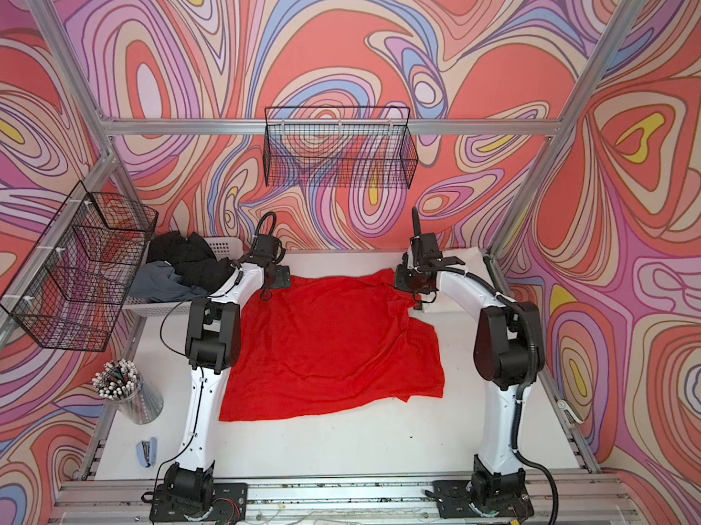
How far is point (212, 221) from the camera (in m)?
1.190
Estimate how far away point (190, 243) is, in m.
1.118
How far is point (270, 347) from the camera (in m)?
0.992
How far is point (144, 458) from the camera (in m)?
0.783
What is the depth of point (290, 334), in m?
1.019
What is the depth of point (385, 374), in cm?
93.4
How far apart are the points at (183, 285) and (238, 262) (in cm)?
29.5
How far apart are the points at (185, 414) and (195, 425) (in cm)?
3.0
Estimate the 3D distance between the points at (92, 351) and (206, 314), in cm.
24.3
